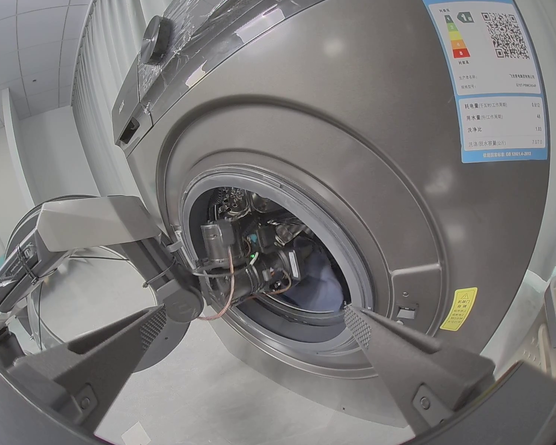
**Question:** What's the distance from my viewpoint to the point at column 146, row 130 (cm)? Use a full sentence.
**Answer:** The distance between the lens and the point at column 146, row 130 is 23.2 centimeters.

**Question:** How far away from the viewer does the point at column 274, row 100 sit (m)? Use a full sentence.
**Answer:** The camera sees the point at column 274, row 100 at a depth of 0.129 meters.

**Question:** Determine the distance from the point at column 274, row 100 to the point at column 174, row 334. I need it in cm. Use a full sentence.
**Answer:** From the point at column 274, row 100 to the point at column 174, row 334 it is 49.3 centimeters.

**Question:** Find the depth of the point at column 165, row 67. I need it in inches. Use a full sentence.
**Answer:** The camera sees the point at column 165, row 67 at a depth of 5.8 inches.

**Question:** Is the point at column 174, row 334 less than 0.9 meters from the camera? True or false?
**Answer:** True

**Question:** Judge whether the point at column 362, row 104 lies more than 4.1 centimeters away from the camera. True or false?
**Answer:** True

